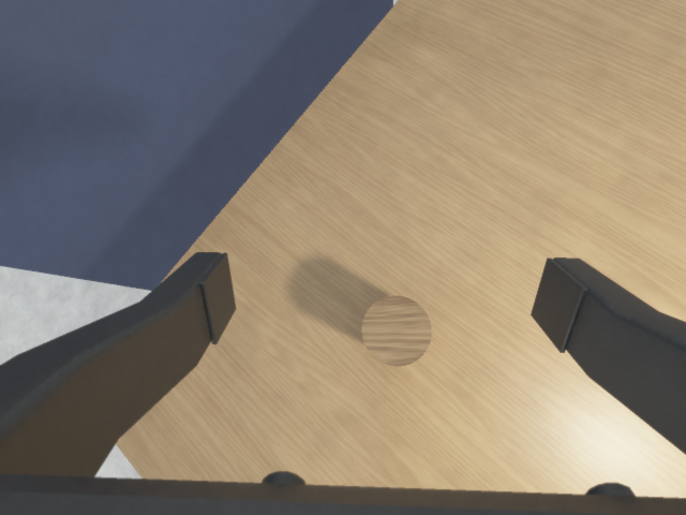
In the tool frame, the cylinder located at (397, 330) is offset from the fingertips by 2.5 cm right, 10.9 cm down and 11.7 cm forward.
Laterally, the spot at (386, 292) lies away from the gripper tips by 2.5 cm right.
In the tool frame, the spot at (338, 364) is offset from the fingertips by 2.4 cm left, 19.1 cm down and 16.8 cm forward.
